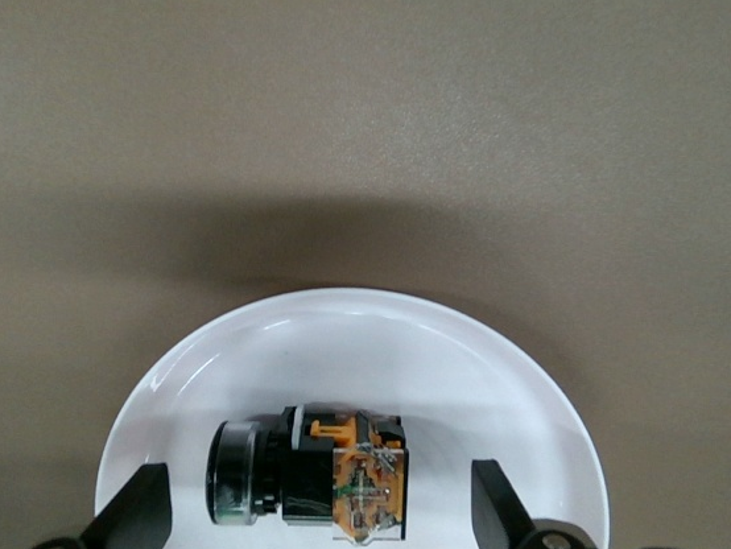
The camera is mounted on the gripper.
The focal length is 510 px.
How far is the spot at 57,267 located from the white plate located at 457,363?
Answer:
15.2 centimeters.
Range to the white plate located at 457,363?
Answer:
18.4 centimeters.
Compute the depth of the spot at 384,180 in camera coordinates.
Answer:
18.1 centimeters.
